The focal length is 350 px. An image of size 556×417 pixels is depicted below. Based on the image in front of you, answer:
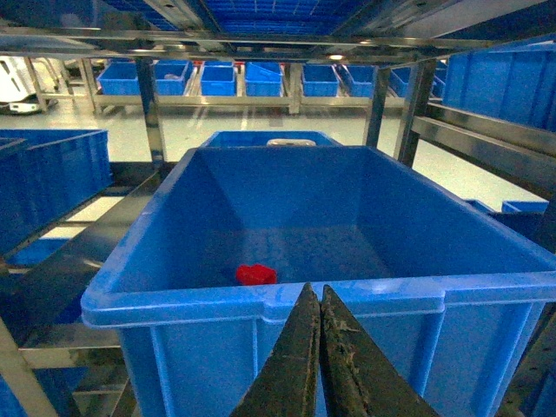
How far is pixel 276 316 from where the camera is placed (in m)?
0.22

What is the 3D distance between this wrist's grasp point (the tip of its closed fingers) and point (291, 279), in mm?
457

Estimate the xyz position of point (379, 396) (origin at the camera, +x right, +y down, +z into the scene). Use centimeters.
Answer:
(1.7, 3.3, 6.3)

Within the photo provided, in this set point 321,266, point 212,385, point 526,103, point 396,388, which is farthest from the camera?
point 526,103

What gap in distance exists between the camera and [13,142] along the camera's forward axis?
60.4cm

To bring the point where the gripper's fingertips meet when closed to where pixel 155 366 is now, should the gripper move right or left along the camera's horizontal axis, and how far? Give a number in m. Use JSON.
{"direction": "left", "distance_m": 0.101}

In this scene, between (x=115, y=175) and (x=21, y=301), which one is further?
(x=115, y=175)

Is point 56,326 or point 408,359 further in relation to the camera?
point 56,326

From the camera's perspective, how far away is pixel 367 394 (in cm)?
6.3

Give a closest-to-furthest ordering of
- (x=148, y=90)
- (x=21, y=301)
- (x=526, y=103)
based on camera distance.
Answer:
(x=21, y=301) < (x=526, y=103) < (x=148, y=90)

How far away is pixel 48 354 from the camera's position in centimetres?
41.8

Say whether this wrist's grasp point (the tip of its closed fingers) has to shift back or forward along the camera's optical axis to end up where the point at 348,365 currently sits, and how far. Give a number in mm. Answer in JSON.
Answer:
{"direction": "back", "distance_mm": 30}

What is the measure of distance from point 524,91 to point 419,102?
265 millimetres

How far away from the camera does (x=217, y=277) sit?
0.55m

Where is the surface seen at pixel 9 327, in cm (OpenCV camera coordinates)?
(-31.8, 12.9, 39.8)

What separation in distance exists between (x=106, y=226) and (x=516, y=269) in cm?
66.6

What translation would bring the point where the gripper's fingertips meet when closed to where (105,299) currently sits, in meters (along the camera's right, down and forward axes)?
(-0.122, 0.029, 0.117)

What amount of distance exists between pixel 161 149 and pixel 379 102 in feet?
2.18

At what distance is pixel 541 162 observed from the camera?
56.9cm

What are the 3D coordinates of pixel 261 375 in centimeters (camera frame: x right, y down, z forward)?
(-0.4, 3.0, 6.6)

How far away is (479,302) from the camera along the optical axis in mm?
237

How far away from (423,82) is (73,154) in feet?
3.07

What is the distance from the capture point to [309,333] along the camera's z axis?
77 millimetres

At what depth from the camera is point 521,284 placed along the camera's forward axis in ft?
0.78

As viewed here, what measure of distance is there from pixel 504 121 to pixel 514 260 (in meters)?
0.54

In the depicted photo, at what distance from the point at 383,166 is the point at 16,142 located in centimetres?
65.0

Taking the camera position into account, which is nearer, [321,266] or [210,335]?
[210,335]
